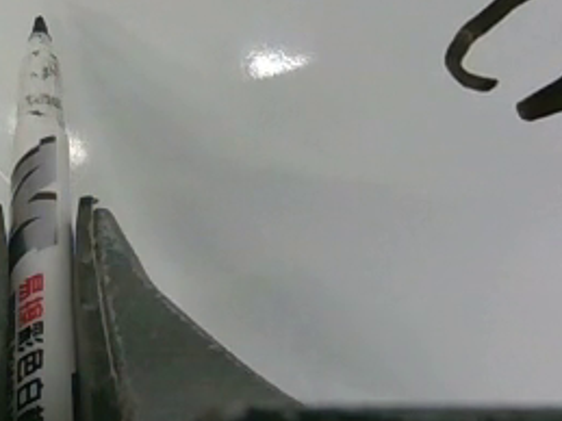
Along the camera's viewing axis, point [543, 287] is 184 millimetres out.
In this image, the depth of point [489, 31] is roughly 173 millimetres.
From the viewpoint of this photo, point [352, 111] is 183 millimetres away.
